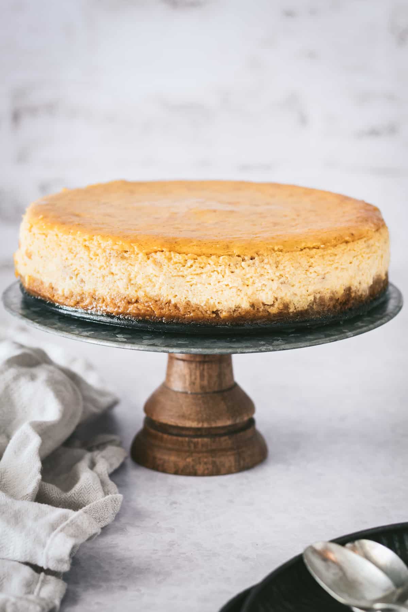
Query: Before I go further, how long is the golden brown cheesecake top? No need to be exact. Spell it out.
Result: twenty-two centimetres
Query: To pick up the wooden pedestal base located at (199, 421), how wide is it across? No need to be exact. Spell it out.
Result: eight centimetres
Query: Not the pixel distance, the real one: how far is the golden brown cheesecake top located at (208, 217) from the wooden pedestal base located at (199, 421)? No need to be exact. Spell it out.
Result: thirteen centimetres
